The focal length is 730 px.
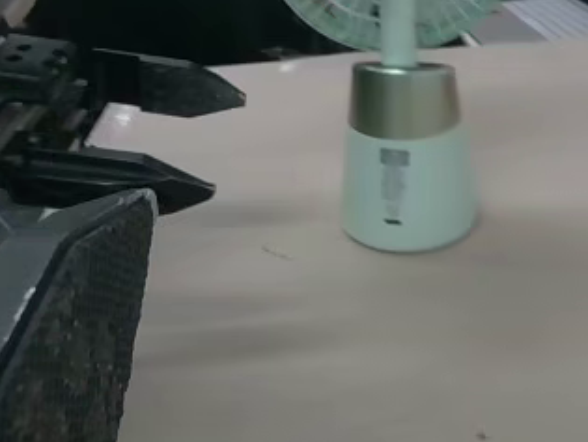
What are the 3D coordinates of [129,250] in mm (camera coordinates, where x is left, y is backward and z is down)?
(20, -93, 4)

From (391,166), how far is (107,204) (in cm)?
30.8

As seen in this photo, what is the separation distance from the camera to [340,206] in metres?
0.426

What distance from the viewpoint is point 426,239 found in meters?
0.391

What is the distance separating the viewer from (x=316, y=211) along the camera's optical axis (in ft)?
1.421

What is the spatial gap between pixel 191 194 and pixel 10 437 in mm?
239

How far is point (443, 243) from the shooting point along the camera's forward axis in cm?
39.4

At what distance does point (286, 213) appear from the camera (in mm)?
433

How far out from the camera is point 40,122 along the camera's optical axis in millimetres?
288

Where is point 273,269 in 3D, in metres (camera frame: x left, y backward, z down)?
(0.010, -0.389, 0.025)

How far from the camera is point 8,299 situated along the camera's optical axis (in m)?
0.071

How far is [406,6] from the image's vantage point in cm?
35.8

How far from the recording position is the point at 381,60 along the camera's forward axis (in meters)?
0.374

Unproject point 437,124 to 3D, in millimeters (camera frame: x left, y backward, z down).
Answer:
(-76, -378, -51)

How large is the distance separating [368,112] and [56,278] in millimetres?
322

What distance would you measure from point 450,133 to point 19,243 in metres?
0.330
